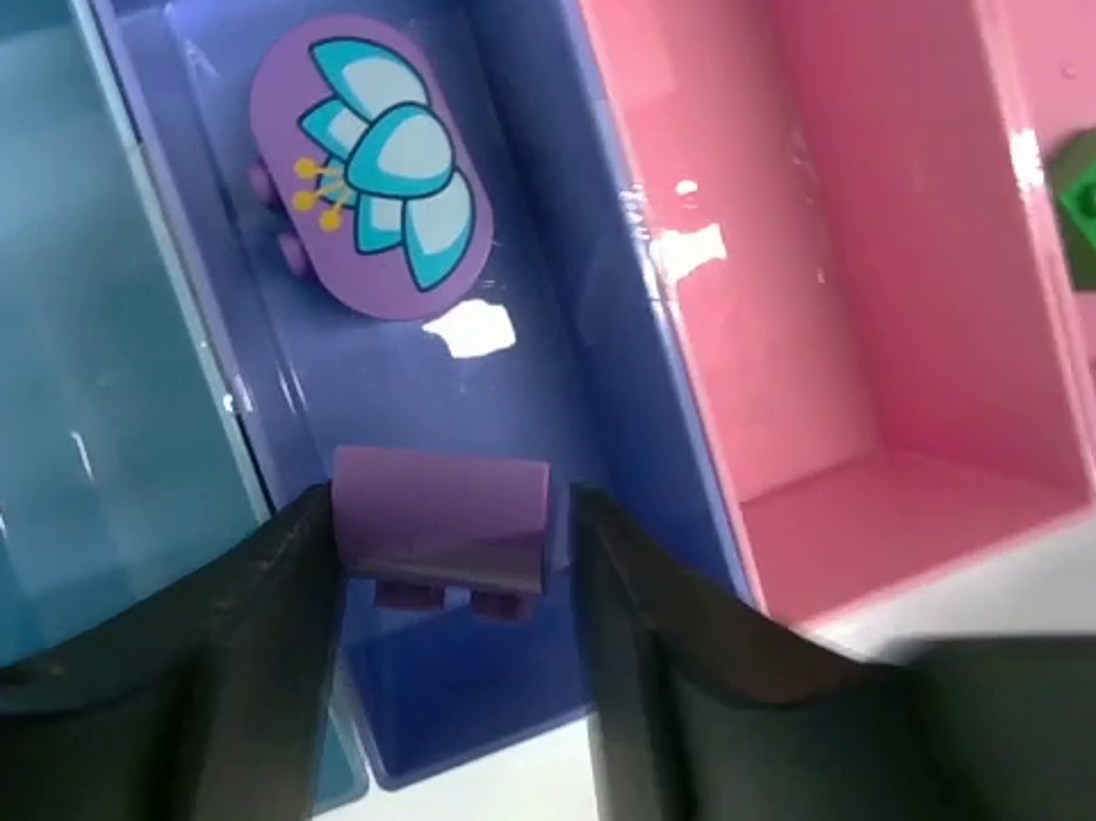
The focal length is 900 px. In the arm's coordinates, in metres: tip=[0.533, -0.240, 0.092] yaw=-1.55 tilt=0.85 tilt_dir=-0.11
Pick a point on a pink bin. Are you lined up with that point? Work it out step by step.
Pink bin: pixel (814, 78)
Where the gripper would land if lowered straight down: (455, 504)
Error right in the image ≈ 0.095 m
Error up in the image ≈ 0.092 m
Image right, in the arm's axes = (cos(yaw), sin(yaw)) = (cos(-1.55), sin(-1.55)) = (0.021, -1.000)
Image up, in the arm's axes = (-sin(yaw), cos(yaw)) = (1.000, 0.021)
Move = error right · image right + error up · image up = 0.095 · (0.021, -1.000) + 0.092 · (1.000, 0.021) = (0.094, -0.093) m
New position = tip + move = (0.533, -0.240) + (0.094, -0.093) = (0.627, -0.333) m
Distance to move = √(0.094² + (-0.093)²) = 0.132 m
Lined up (within 0.02 m)? 0.132 ≥ 0.02, so no
